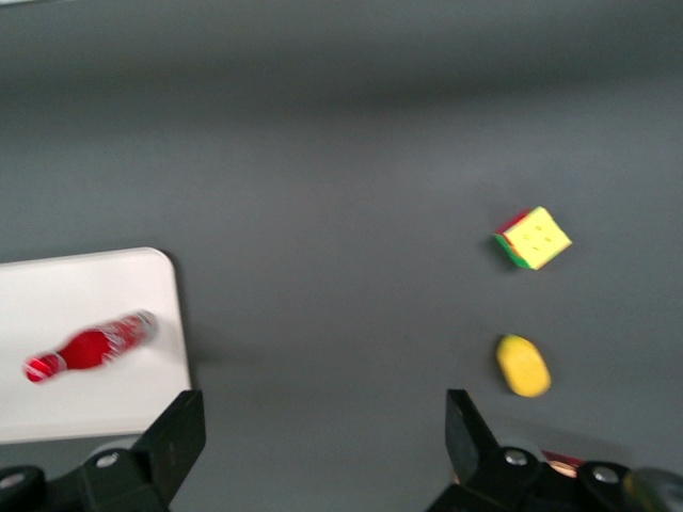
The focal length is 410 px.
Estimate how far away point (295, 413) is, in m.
0.59
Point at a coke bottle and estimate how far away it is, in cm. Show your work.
Pixel: (92, 348)
Edges: (82, 330), (100, 366)
Apparent size = √((100 - 82)² + (366 - 330)²) = 40 px
True size ≈ 4.9 cm
Distance from the camera = focal length · true size / apparent size = 410 · 4.9 / 40 = 50.2 cm
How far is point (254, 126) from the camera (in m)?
0.57
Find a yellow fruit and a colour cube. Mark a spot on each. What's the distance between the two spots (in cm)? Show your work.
Yellow fruit: pixel (523, 365), depth ≈ 52.2 cm
Colour cube: pixel (531, 237), depth ≈ 50.4 cm
Difference in the image plane ≈ 16.3 cm
Depth difference = 52.2 - 50.4 = 1.8 cm
Distance = √(difference in the image plane² + depth difference²) = √(16.3² + 1.8²) = 16.4 cm
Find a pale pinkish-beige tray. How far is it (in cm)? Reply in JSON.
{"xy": [96, 293], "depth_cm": 60.3}
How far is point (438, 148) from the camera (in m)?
0.56
